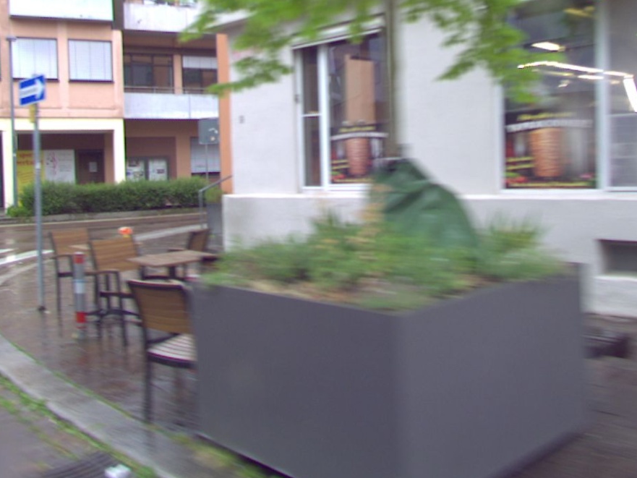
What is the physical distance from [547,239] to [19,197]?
24612 millimetres

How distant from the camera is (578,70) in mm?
13401

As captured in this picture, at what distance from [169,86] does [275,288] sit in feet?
81.1

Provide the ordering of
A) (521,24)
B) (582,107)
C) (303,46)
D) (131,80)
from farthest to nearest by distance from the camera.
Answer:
(131,80) > (303,46) > (582,107) > (521,24)

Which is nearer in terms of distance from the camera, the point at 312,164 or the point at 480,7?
the point at 480,7

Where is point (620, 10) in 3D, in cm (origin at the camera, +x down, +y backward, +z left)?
(-195, -625, -266)

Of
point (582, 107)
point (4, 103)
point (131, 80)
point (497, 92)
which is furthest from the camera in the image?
point (131, 80)

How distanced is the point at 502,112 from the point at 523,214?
360 centimetres

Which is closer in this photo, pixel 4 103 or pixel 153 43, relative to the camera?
pixel 4 103

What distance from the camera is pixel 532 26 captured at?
4565 mm

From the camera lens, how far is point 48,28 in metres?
26.3

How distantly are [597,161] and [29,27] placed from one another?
24533 millimetres

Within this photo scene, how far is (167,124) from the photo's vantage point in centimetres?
3111

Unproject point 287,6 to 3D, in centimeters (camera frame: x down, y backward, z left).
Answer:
(-89, -279, 12)

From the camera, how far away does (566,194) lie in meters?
6.63

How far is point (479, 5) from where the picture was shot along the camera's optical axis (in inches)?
178

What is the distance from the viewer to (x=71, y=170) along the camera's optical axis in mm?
29663

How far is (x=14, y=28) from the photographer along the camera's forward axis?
84.6 feet

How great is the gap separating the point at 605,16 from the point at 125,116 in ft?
81.8

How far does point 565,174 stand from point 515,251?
3673mm

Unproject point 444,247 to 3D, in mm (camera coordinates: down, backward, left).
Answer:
(35, -3221, -557)

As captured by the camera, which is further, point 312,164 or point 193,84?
point 193,84

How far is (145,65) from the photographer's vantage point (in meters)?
30.7
